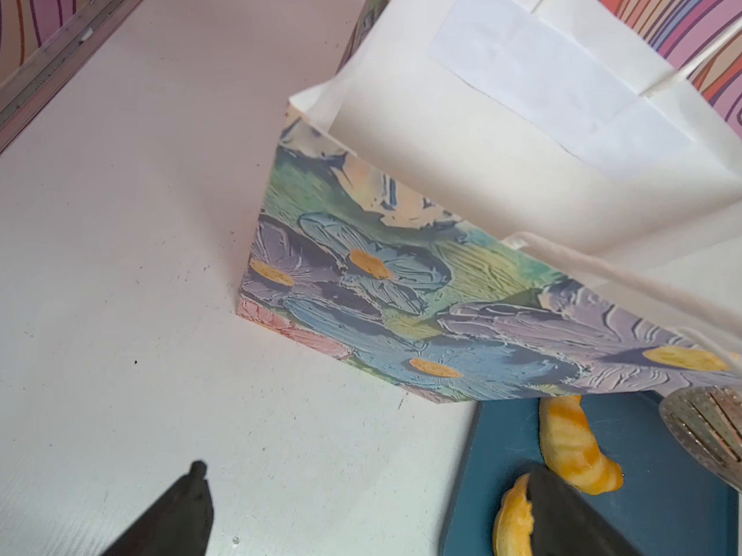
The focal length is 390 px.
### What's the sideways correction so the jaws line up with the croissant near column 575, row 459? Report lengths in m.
0.203 meters to the right

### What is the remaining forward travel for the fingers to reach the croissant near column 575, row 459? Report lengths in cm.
around 20.0 centimeters

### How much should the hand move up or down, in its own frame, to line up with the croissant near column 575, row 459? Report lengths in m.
0.230 meters down

